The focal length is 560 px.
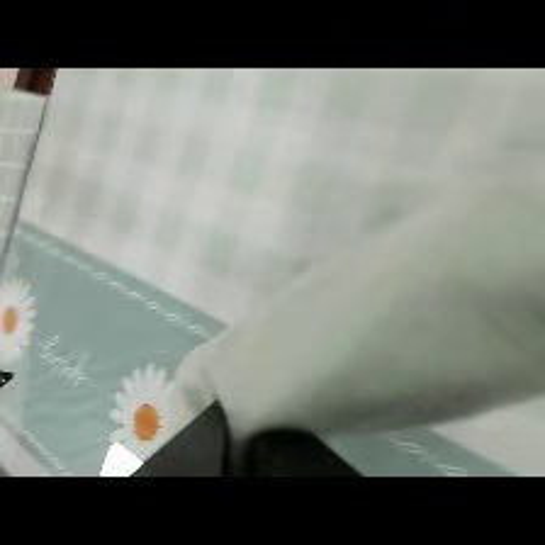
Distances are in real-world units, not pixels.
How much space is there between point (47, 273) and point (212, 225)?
293 mm

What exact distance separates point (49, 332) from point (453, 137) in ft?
1.74

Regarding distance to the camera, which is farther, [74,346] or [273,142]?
[74,346]

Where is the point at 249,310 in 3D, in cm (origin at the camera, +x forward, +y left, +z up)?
(51.2, -1.2, -0.7)

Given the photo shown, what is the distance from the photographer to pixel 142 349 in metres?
0.61

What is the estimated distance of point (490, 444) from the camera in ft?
1.25

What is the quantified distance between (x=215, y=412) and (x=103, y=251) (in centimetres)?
51.0

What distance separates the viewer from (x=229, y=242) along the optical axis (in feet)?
1.74

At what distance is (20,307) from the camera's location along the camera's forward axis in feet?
2.52

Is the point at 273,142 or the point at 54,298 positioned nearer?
the point at 273,142

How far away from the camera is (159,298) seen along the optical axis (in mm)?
592

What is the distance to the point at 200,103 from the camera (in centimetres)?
55.6

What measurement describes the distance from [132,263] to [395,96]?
12.90 inches

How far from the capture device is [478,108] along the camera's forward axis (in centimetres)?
38.6

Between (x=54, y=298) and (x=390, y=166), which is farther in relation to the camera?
(x=54, y=298)

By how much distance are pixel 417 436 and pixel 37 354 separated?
0.51 metres

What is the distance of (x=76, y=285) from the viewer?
27.05 inches

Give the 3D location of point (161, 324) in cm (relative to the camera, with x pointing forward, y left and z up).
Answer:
(58.9, 7.9, -2.3)

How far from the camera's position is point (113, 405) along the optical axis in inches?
25.07

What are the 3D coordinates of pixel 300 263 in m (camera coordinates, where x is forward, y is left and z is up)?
(0.479, -0.055, 0.033)

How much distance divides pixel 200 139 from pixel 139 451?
0.33 m
